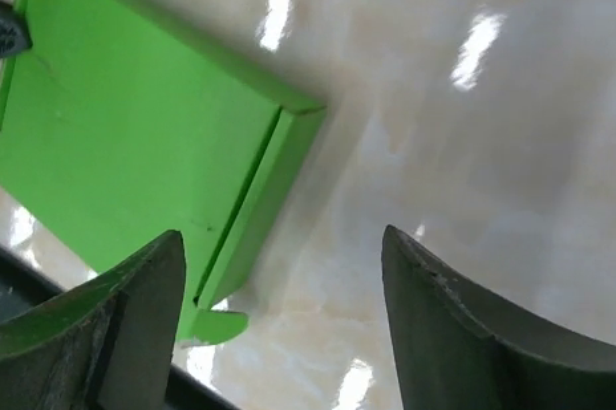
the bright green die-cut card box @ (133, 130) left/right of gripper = left
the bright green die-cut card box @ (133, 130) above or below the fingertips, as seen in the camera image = above
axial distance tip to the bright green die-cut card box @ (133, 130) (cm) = 4.9
